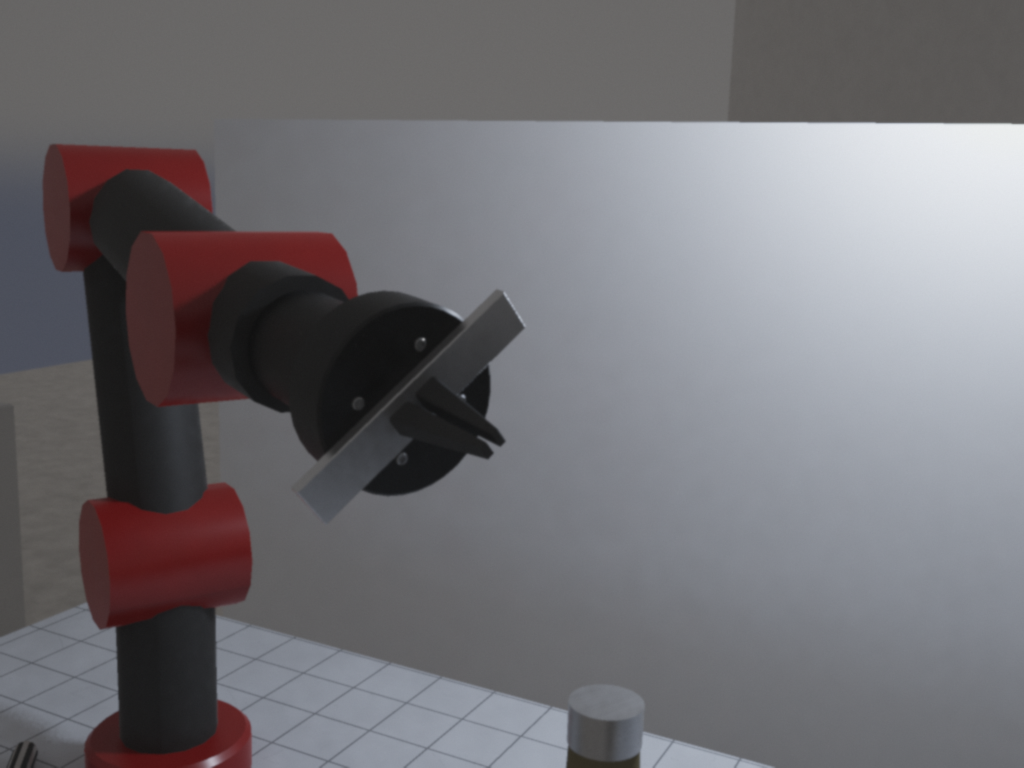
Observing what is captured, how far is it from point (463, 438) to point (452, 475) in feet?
2.40

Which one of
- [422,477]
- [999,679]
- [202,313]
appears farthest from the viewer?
[999,679]

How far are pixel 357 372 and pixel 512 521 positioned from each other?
0.69 m

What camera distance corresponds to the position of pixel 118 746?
0.76m

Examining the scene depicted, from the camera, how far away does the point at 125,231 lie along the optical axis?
0.65m

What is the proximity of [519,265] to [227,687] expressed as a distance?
0.46 metres

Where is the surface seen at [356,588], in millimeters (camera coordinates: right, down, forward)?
(-171, 225, 1199)

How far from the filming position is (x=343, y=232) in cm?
113.6

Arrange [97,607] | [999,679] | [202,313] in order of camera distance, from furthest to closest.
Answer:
[999,679] → [97,607] → [202,313]

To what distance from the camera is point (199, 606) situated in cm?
74.7

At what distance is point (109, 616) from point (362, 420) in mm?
377

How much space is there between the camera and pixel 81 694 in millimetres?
905

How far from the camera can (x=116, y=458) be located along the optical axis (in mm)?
732

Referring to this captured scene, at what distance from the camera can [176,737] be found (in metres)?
0.75

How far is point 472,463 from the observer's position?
3.627 ft

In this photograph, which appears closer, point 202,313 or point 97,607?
point 202,313

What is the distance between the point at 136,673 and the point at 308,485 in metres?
0.41

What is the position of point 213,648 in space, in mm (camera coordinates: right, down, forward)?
(-210, 186, 769)

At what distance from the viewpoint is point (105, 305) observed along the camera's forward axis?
0.74 m

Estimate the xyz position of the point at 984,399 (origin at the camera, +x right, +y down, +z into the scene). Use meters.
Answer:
(0.378, 0.012, 0.874)

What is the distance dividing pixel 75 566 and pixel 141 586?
2.44m

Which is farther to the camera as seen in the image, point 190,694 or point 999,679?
point 999,679

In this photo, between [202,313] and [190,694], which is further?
[190,694]
